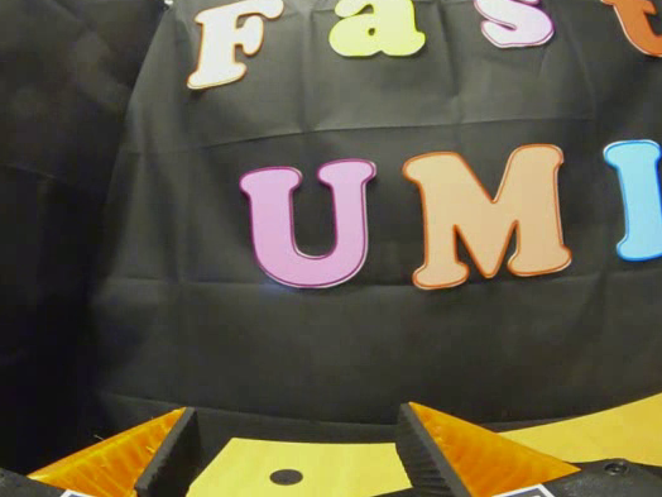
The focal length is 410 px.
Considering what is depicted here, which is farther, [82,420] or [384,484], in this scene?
[82,420]

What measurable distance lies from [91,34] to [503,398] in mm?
1263

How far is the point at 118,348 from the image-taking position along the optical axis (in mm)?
836

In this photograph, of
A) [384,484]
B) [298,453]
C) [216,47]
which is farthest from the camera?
[216,47]

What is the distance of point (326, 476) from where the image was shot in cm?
54.0

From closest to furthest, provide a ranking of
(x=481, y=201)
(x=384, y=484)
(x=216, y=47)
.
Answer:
(x=384, y=484), (x=481, y=201), (x=216, y=47)

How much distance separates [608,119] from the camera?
660 mm

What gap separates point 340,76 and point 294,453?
88.3 centimetres

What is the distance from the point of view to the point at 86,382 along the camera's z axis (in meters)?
0.791

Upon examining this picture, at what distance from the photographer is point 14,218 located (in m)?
0.535

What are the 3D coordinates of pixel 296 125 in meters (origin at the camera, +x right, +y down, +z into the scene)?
(-0.075, -0.310, 0.854)

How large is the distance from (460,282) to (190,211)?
2.052ft

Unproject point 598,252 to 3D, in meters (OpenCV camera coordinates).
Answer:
(0.535, 0.021, 0.673)

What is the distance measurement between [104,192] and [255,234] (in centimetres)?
40.8

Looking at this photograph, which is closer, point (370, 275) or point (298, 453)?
point (298, 453)

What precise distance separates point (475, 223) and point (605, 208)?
0.287 metres

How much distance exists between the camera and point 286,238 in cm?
83.2

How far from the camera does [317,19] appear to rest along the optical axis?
0.859 meters

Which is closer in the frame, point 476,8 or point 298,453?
point 298,453

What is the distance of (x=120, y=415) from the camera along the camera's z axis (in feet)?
2.639

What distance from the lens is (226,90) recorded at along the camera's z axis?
2.973 feet

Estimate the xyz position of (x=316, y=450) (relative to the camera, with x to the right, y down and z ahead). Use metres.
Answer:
(-0.018, 0.408, 0.629)

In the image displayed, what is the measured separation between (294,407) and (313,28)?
101.7 cm
